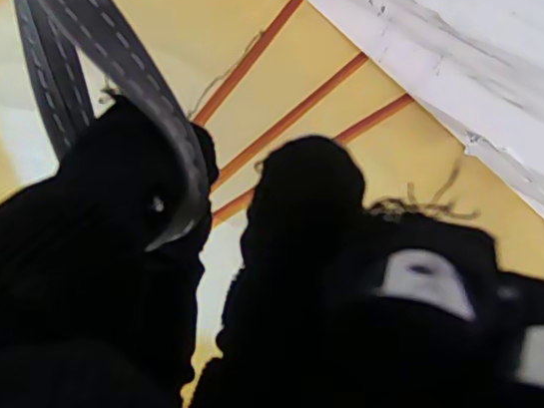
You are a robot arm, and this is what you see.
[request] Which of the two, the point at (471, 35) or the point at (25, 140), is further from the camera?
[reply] Of the point at (471, 35) and the point at (25, 140), the camera is farther from the point at (25, 140).
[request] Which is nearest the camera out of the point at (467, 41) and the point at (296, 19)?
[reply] In the depth comparison of the point at (467, 41) and the point at (296, 19), the closer one is the point at (467, 41).
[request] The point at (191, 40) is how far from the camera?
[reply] The camera is separated from the point at (191, 40) by 55.4 centimeters.
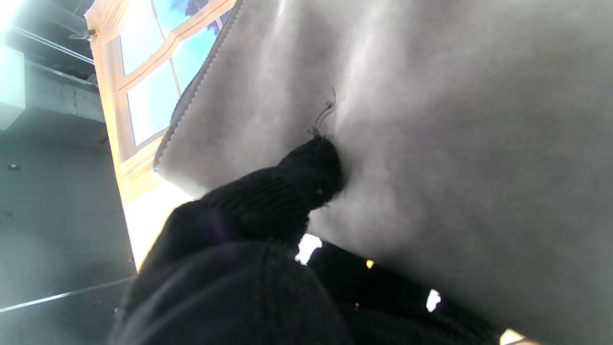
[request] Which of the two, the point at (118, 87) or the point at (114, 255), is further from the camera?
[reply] Of the point at (118, 87) and the point at (114, 255), the camera is farther from the point at (114, 255).
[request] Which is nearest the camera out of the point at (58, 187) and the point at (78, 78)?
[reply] In the depth comparison of the point at (58, 187) and the point at (78, 78), the closer one is the point at (58, 187).
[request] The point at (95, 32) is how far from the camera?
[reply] The camera is separated from the point at (95, 32) by 101.4 centimeters.
